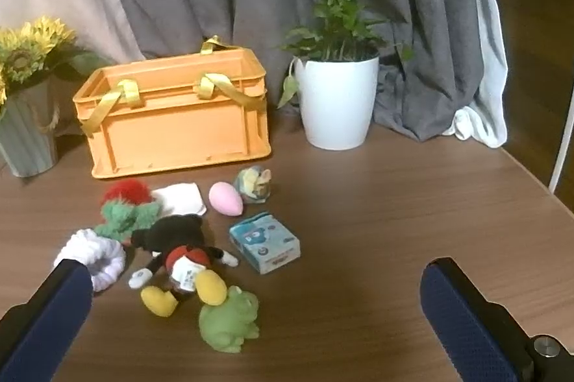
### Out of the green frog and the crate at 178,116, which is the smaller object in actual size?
The green frog

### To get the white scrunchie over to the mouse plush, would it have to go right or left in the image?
Right

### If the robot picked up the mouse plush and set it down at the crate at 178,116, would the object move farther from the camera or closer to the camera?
Farther

